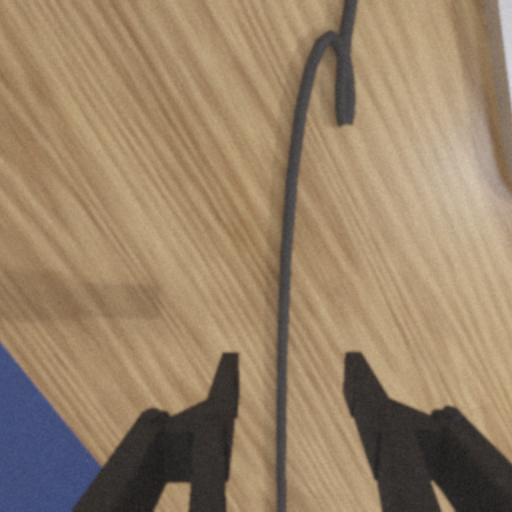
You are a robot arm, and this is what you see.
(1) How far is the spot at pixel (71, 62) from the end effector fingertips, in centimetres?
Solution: roughly 15.4 centimetres
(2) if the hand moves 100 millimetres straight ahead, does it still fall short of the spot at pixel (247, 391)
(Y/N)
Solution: N
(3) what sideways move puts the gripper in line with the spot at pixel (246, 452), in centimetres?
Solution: 2.0 centimetres left
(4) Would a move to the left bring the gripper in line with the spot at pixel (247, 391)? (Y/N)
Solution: Y
